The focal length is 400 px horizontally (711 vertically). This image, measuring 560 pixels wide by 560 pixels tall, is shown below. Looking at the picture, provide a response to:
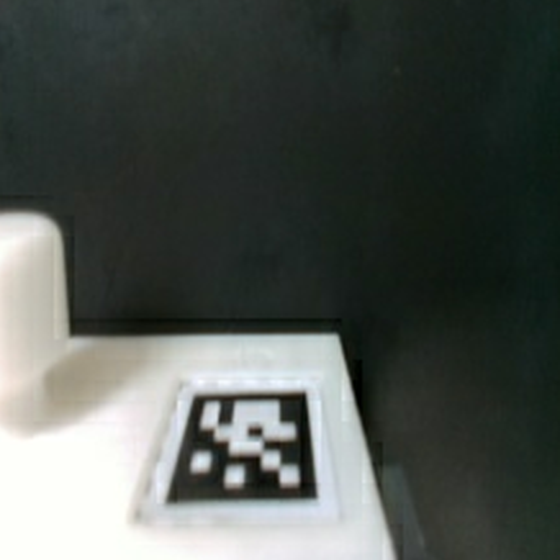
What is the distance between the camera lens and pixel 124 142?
8.5cm

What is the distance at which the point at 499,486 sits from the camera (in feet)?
0.31

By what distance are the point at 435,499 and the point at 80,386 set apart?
77 mm

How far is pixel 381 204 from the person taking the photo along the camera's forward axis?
85mm

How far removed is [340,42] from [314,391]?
0.04 metres

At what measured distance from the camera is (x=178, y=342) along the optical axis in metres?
0.09

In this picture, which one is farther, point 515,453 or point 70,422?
point 515,453

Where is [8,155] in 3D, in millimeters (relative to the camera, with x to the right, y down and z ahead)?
(-57, -15, 87)

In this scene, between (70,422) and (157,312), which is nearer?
(70,422)

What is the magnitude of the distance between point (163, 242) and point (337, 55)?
0.04m

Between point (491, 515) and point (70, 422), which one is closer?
point (70, 422)

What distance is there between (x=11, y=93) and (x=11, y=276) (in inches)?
1.33

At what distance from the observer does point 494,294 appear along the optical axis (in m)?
0.09

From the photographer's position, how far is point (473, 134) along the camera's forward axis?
0.08 meters

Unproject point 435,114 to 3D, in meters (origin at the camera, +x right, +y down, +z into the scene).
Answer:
(0.032, -0.019, 0.082)

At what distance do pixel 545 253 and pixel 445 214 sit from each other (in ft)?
0.07

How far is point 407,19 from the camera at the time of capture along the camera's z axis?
0.08 meters

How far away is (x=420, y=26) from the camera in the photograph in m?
0.08

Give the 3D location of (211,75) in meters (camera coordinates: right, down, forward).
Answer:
(-0.014, -0.023, 0.083)

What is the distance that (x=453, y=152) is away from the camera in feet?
0.27
